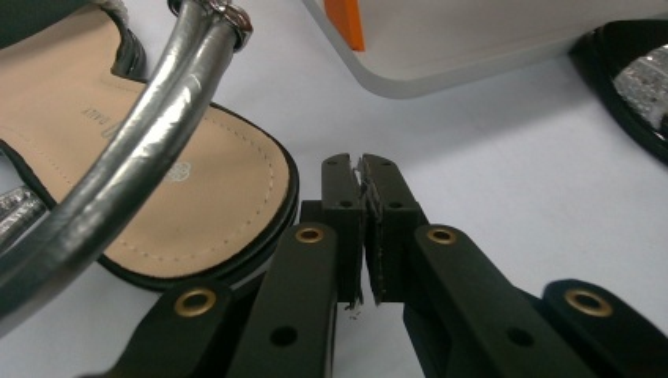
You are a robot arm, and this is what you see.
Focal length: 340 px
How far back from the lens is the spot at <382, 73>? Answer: That's 17.3 centimetres.
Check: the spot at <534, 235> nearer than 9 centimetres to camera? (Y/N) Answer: N.
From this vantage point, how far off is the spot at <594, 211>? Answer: Looks like 14.6 centimetres.
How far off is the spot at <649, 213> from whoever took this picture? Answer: 14.7 centimetres or so.
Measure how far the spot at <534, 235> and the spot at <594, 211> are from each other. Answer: Around 3.3 centimetres.
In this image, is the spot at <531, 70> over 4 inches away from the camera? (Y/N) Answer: Y.
